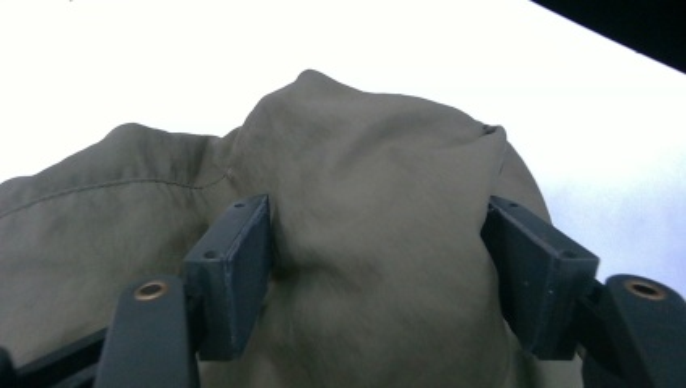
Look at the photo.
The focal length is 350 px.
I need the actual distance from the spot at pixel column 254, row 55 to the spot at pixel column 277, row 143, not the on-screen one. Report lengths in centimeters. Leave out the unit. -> 19.2
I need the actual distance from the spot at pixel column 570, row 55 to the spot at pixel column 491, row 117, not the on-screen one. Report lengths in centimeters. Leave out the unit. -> 11.8
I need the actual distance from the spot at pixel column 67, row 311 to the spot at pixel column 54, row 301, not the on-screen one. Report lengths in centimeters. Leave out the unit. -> 0.4
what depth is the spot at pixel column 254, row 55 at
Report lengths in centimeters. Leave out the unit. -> 25.8
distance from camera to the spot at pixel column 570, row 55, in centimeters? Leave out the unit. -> 30.6
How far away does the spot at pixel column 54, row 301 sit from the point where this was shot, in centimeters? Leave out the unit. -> 8.0
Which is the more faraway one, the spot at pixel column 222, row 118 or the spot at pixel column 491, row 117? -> spot at pixel column 491, row 117
